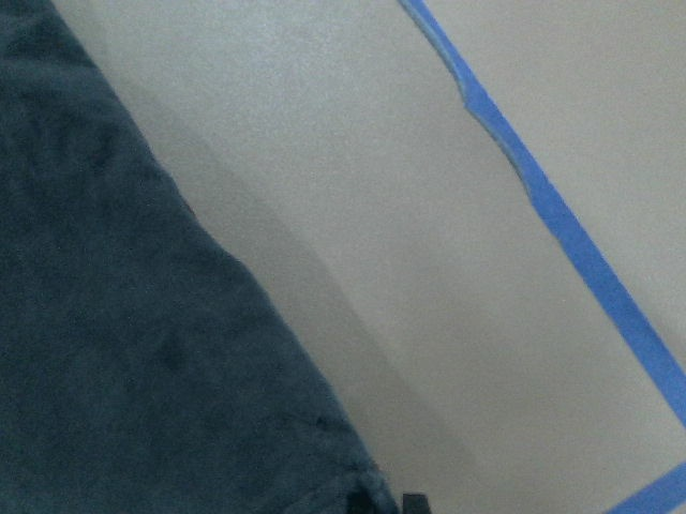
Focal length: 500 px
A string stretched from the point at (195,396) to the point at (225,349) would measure 1.8cm.
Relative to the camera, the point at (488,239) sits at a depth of 17.2cm.
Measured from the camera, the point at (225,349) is 16.3cm away.
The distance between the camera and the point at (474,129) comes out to 17.7cm.
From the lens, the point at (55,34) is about 18.3cm away.
